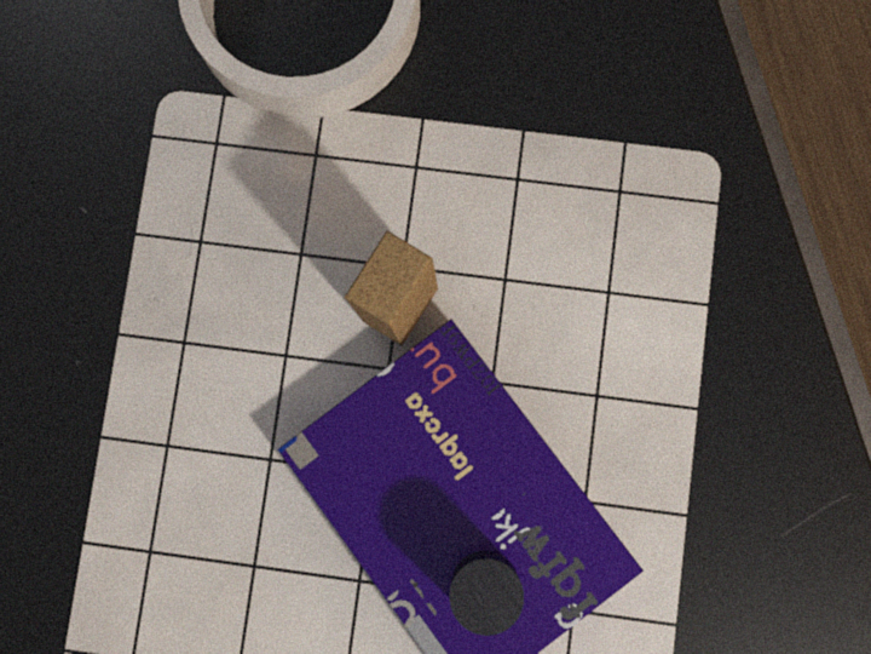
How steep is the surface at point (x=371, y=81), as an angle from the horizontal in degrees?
90

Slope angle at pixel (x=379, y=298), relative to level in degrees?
0

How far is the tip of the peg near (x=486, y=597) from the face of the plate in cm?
3.3

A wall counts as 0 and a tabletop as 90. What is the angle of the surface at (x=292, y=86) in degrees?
90

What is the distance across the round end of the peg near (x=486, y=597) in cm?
2.4

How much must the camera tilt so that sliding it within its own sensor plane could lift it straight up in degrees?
82

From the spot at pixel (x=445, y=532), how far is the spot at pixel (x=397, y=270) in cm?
9.9

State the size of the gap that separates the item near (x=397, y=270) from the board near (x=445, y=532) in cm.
0.5

